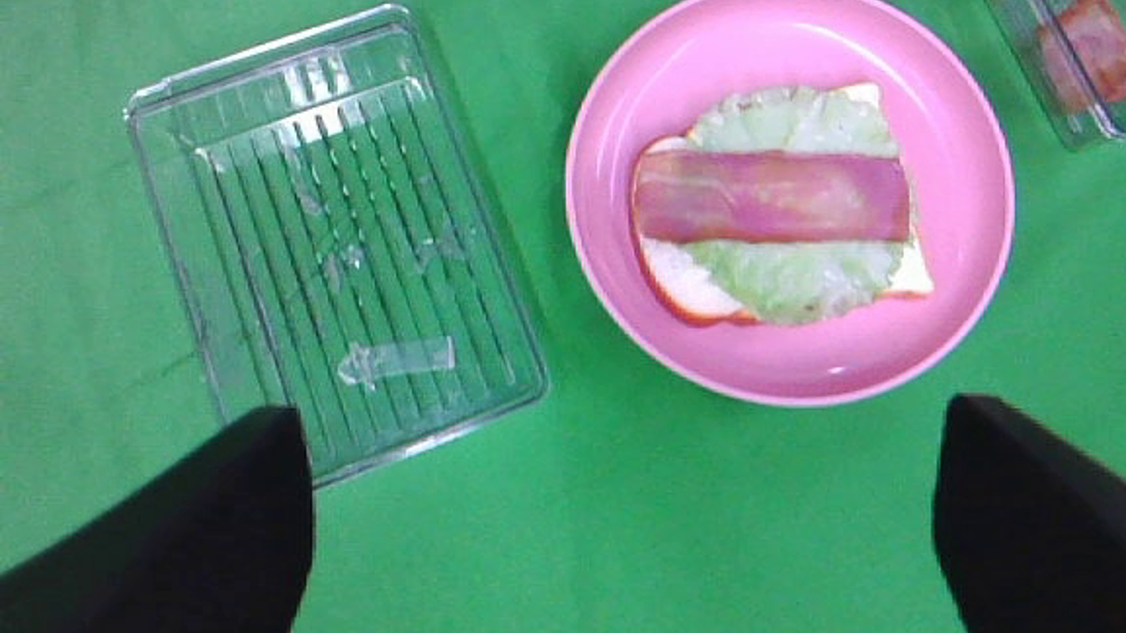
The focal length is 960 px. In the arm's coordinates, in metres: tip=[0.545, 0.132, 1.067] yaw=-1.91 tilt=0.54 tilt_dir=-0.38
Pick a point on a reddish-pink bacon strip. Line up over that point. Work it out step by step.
Reddish-pink bacon strip: at (691, 194)
Where the gripper would land: (584, 408)
Gap right in the image: about 0.049 m
Gap up in the image: about 0.100 m
Image right, in the arm's axes = (cos(yaw), sin(yaw)) = (cos(-1.91), sin(-1.91)) = (-0.333, -0.943)
Image up, in the arm's axes = (-sin(yaw), cos(yaw)) = (0.943, -0.333)
Move = gap right * image right + gap up * image up = 0.049 * (-0.333, -0.943) + 0.100 * (0.943, -0.333) = (0.078, -0.080) m
New position = tip + move = (0.545, 0.132) + (0.078, -0.080) = (0.623, 0.052) m
Distance to move = sqrt(0.078^2 + (-0.080)^2) = 0.112 m
Lined up to begin with (within 0.02 m)? 0.112 >= 0.02, so no
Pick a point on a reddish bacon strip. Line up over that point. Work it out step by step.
Reddish bacon strip: at (1095, 32)
Where the gripper would land: (584, 408)
Gap right in the image: about 0.219 m
Gap up in the image: about 0.166 m
Image right, in the arm's axes = (cos(yaw), sin(yaw)) = (cos(-1.91), sin(-1.91)) = (-0.333, -0.943)
Image up, in the arm's axes = (-sin(yaw), cos(yaw)) = (0.943, -0.333)
Move = gap right * image right + gap up * image up = 0.219 * (-0.333, -0.943) + 0.166 * (0.943, -0.333) = (0.084, -0.262) m
New position = tip + move = (0.545, 0.132) + (0.084, -0.262) = (0.629, -0.130) m
Distance to move = sqrt(0.084^2 + (-0.262)^2) = 0.275 m
Lined up to begin with (within 0.02 m)? 0.275 >= 0.02, so no
